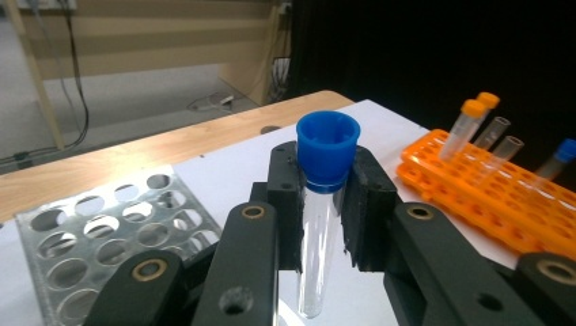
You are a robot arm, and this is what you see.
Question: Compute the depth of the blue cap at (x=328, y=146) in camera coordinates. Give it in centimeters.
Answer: 8.3 cm.

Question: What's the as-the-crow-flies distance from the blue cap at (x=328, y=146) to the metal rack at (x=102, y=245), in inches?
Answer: 6.5 in.

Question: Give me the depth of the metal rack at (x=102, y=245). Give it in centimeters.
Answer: 17.7 cm.

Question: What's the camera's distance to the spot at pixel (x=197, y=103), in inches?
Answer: 75.4 in.

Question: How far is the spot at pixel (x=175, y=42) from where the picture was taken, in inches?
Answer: 57.3 in.

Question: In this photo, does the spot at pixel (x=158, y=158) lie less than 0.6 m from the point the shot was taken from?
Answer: Yes.

